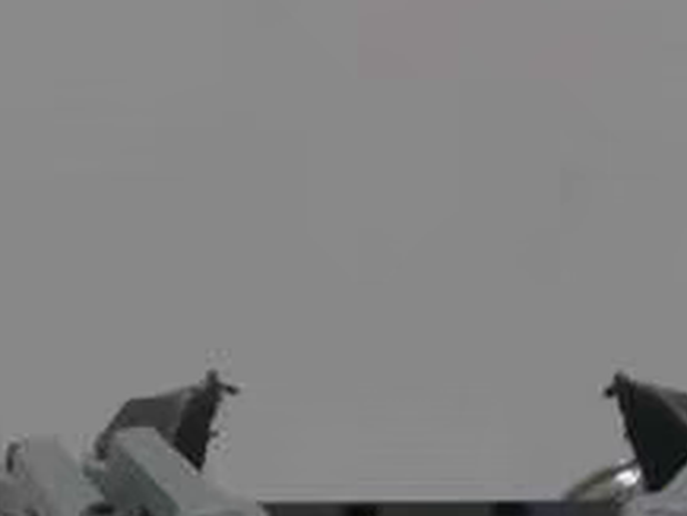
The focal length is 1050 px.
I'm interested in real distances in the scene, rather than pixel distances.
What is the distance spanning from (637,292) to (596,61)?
162 millimetres

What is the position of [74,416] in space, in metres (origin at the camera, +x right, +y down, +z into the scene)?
(-0.181, 0.105, 0.717)

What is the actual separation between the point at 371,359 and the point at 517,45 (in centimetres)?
23.7

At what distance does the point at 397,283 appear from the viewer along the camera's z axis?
0.717 metres

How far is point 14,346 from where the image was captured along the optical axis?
71.2 centimetres

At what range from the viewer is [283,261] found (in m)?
0.715

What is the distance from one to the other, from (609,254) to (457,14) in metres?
0.196

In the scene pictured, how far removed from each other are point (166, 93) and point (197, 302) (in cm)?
14.3

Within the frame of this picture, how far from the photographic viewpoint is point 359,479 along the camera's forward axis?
724 mm

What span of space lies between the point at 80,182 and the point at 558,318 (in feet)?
1.110

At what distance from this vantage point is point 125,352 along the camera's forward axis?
2.346 feet

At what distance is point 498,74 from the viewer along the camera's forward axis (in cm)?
71.3

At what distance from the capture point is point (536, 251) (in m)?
0.719

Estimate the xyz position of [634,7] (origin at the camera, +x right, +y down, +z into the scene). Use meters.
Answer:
(0.204, -0.175, 0.715)

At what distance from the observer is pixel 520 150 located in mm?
716

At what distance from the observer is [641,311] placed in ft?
2.368

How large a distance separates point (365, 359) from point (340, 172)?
0.420ft

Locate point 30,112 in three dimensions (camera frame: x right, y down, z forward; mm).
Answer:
(-212, -99, 704)
